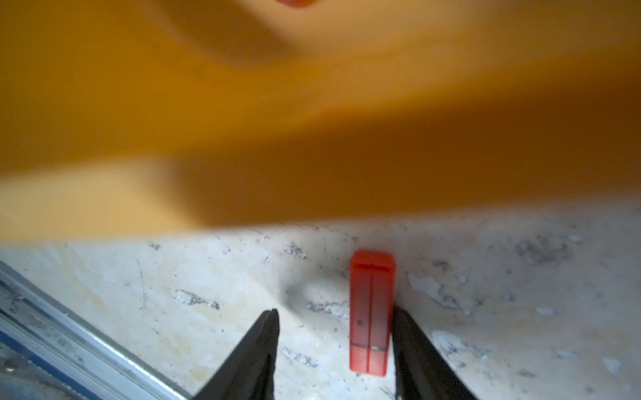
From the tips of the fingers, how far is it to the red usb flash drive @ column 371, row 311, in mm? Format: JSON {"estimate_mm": 20}
